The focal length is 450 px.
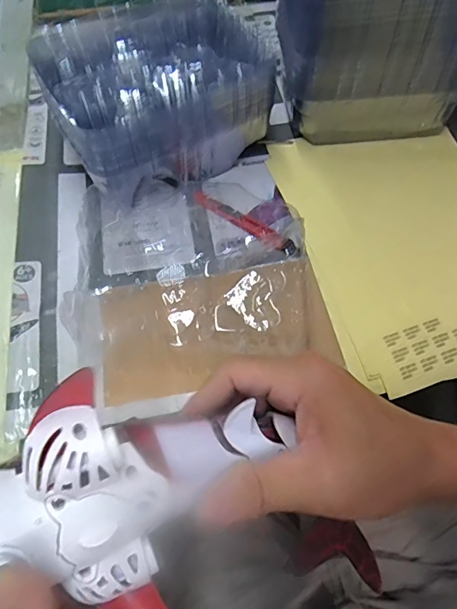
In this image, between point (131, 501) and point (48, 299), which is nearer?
point (131, 501)

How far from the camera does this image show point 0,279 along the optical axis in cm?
42.4

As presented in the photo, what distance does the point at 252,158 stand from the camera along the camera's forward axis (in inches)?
19.97

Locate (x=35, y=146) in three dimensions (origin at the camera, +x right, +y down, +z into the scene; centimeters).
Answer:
(-21.9, -17.8, 50.9)

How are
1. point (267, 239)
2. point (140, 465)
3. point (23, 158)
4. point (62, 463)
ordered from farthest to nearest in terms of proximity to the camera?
point (23, 158)
point (267, 239)
point (140, 465)
point (62, 463)

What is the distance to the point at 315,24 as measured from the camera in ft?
1.284

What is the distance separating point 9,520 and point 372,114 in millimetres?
474

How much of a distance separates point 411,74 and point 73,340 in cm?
41.1

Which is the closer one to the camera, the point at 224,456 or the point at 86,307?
the point at 224,456

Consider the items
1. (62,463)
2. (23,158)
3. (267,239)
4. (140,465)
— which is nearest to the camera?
(62,463)

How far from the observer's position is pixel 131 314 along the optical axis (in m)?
0.409

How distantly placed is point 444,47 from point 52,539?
1.606ft

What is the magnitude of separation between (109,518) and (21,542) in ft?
0.111

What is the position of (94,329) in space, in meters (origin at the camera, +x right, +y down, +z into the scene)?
(-0.120, 0.022, 0.405)

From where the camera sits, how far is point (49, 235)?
452 mm

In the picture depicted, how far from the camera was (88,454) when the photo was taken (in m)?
0.189

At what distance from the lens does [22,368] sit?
1.262 ft

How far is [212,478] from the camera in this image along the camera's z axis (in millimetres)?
220

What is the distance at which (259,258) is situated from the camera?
1.442 feet

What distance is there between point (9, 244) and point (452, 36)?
0.461m

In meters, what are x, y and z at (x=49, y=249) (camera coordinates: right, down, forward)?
(-0.176, -0.054, 0.444)

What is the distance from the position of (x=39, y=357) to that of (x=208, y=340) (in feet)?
0.480
